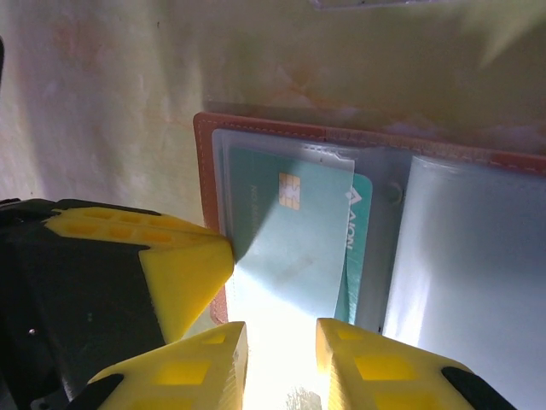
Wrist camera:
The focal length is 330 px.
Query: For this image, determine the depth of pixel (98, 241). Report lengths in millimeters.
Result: 101
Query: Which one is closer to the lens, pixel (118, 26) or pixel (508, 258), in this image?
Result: pixel (508, 258)
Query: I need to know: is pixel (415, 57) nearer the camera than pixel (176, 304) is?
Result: Yes.
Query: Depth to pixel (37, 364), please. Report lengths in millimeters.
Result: 105
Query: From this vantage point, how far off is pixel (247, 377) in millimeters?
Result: 168
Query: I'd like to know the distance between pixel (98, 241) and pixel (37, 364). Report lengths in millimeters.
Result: 46
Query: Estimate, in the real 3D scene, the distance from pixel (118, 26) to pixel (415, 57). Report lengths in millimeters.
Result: 135
